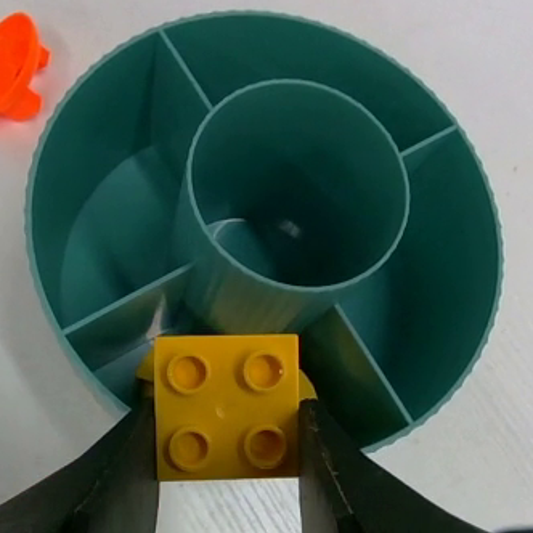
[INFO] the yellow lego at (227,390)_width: 0.030 m.
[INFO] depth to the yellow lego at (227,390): 0.136 m.
